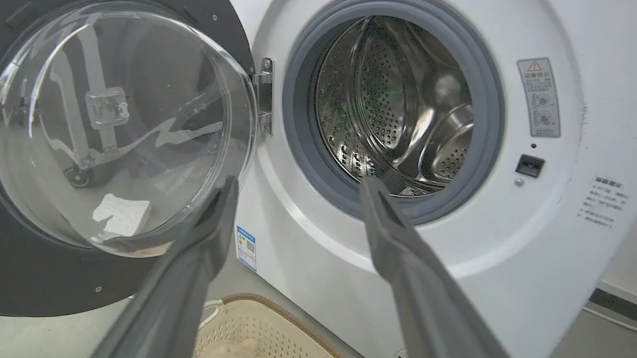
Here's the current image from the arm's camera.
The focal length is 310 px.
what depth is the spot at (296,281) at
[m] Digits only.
0.678

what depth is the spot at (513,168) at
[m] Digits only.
0.365

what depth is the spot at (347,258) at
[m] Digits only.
0.557

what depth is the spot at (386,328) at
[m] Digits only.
0.550

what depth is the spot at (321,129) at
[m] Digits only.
0.617

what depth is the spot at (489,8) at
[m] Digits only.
0.324

